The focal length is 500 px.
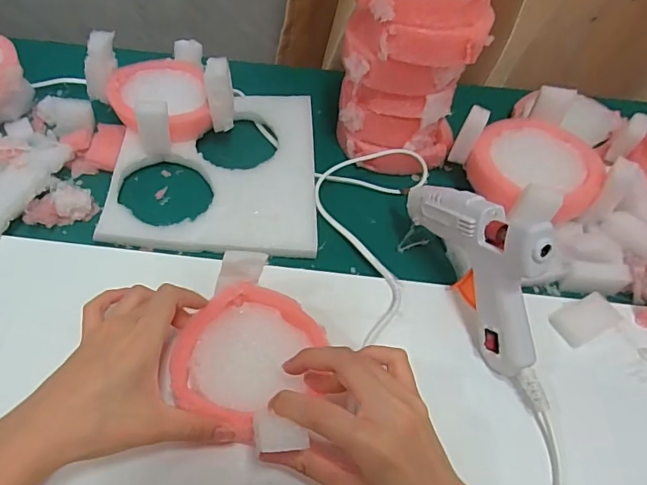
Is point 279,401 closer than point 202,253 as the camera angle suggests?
Yes

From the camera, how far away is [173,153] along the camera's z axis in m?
0.436

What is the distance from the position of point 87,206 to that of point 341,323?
22.6 centimetres

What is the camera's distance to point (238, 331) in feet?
1.084

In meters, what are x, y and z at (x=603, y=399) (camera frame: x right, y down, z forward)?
(0.185, 0.106, 0.377)

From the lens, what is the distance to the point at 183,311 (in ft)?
1.065

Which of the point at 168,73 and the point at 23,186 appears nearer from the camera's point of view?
the point at 23,186

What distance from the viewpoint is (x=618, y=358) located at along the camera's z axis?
398mm

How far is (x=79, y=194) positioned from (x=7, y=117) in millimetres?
128

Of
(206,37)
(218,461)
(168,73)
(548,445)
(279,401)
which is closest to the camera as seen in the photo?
(279,401)

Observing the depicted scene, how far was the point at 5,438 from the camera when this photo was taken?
23.0 cm

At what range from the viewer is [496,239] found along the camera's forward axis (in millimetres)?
342

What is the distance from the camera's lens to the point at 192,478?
0.289m

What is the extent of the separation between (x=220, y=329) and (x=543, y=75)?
53.3 centimetres

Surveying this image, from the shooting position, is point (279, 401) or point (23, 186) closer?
point (279, 401)

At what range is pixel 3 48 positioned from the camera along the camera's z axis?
0.418 meters

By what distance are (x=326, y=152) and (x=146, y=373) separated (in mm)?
273

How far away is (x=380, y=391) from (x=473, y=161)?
9.90 inches

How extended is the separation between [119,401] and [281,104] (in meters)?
0.325

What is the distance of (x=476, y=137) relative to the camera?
17.82 inches

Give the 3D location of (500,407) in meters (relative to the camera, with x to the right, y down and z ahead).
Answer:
(0.114, 0.109, 0.359)

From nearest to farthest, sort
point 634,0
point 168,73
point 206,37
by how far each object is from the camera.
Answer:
point 168,73 → point 634,0 → point 206,37

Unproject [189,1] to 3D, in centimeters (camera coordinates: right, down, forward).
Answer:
(-17.6, -31.8, 62.4)
